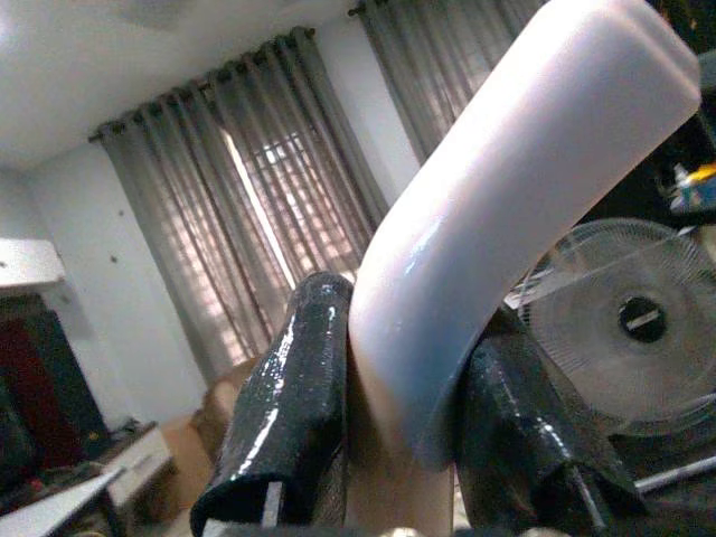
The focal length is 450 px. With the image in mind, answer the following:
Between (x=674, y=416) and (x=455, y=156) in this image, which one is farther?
(x=674, y=416)

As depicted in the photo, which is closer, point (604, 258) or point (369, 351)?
point (369, 351)

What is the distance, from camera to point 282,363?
0.205 feet

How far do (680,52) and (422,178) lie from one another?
40mm

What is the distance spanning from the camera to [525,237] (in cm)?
6.6

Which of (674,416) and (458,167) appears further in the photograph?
(674,416)

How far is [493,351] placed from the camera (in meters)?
0.065

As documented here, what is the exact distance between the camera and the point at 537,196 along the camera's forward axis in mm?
64

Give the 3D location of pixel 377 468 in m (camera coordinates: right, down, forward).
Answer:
(0.003, 0.033, 0.073)

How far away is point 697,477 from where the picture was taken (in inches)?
34.07

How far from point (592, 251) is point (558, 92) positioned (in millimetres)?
1042

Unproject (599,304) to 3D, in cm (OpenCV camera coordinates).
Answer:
(50.0, 8.4, 93.3)

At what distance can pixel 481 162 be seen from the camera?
0.211 feet

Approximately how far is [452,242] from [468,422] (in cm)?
2.6

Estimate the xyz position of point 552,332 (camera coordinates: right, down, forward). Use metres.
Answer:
(0.402, 0.141, 0.932)

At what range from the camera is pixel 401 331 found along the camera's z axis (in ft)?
0.221

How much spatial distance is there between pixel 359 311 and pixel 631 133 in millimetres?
47

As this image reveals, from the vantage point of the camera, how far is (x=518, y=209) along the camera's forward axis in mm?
65

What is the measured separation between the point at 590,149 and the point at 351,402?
52mm

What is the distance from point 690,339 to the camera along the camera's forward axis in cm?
90.1

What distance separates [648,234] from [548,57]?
109.1 cm
